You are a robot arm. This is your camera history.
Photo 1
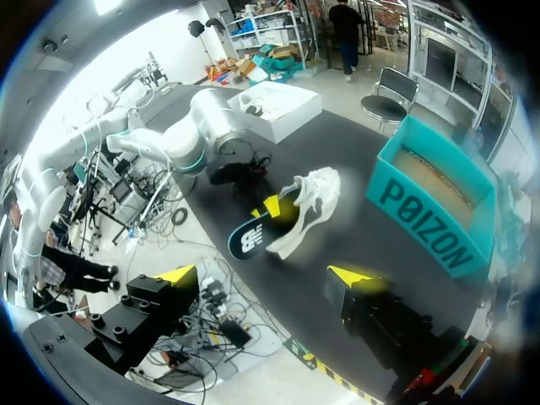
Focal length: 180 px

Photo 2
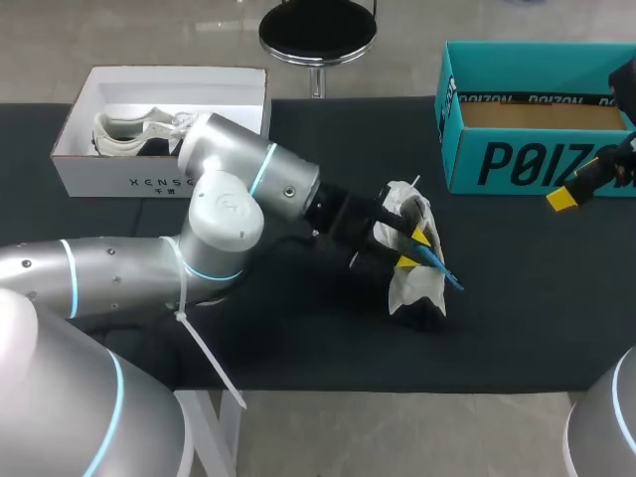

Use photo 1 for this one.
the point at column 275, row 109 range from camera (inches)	26.9
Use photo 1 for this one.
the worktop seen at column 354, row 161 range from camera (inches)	20.5
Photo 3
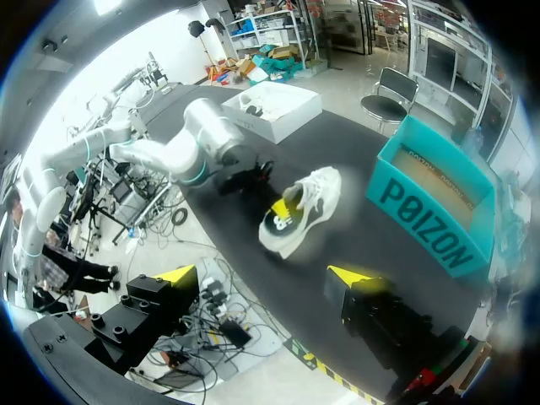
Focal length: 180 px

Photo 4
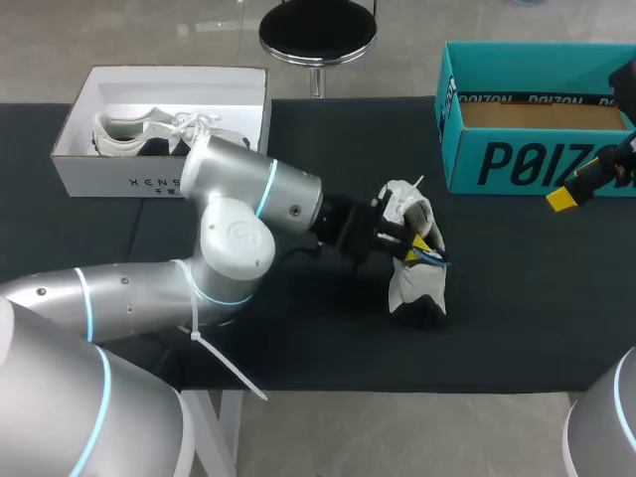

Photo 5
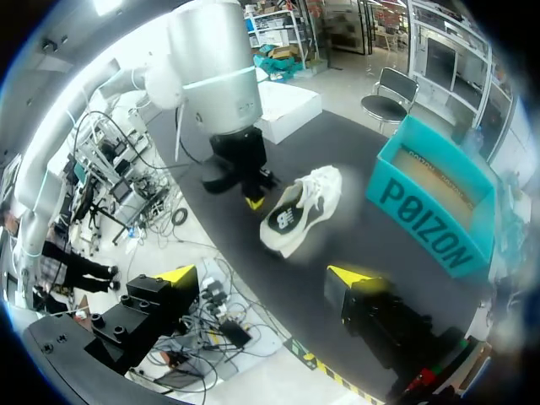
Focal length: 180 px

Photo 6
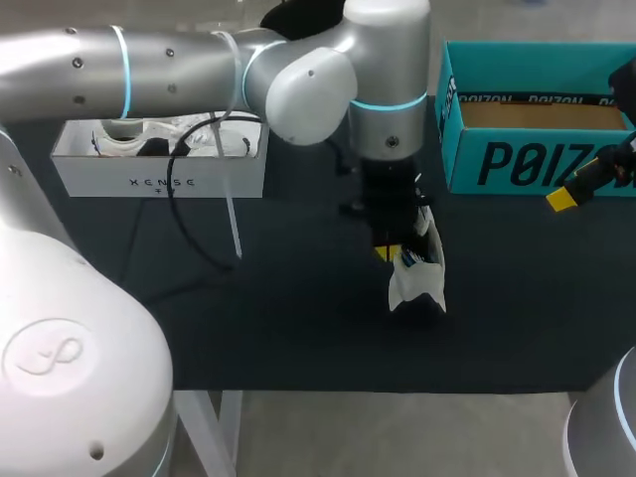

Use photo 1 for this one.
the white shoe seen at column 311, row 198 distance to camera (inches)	15.5
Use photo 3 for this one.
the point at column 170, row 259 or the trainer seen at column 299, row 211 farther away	point at column 170, row 259
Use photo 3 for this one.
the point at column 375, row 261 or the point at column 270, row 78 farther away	point at column 270, row 78
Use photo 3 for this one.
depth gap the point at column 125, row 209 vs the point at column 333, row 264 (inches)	46.8
